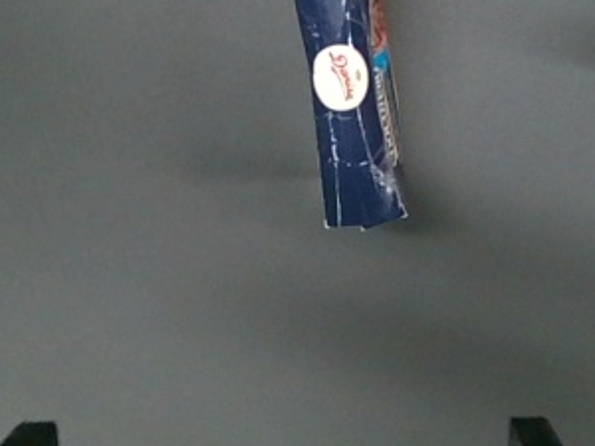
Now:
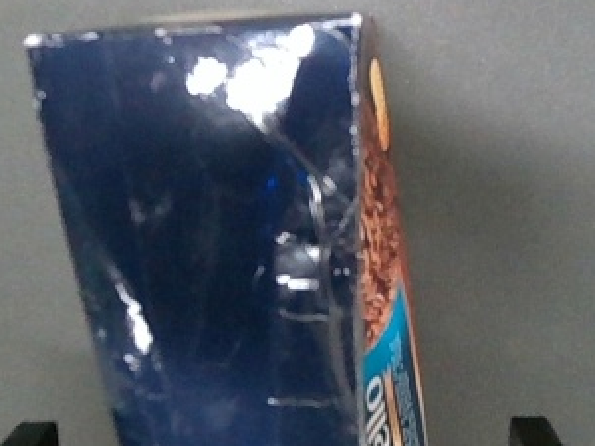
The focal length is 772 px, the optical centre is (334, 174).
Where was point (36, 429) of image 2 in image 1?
on the gripper
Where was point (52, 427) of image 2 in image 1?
on the gripper
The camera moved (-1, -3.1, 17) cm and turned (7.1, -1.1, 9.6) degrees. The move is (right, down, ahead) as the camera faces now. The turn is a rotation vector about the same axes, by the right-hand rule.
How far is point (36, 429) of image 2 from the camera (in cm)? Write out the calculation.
In image 1: it moves with the camera, so can't triangulate
Depth ≈ 14.3 cm
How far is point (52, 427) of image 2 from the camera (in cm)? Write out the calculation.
In image 1: it moves with the camera, so can't triangulate
Depth ≈ 14.7 cm
